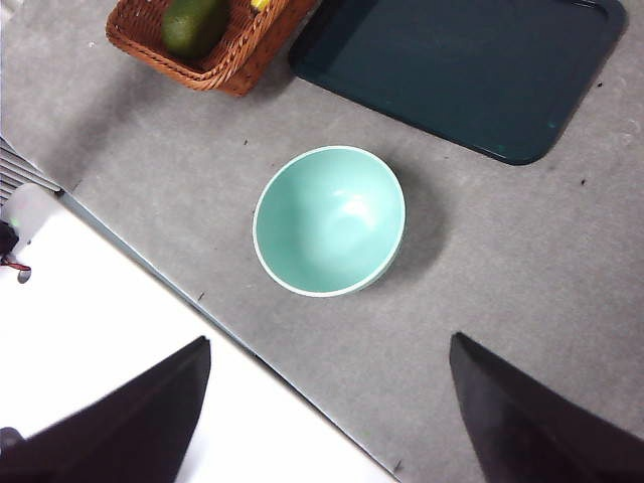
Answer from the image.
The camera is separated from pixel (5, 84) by 621mm.
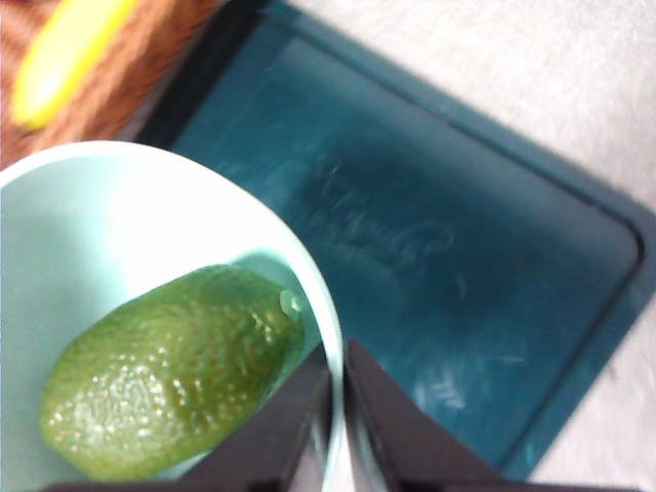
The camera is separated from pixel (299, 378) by 98mm.
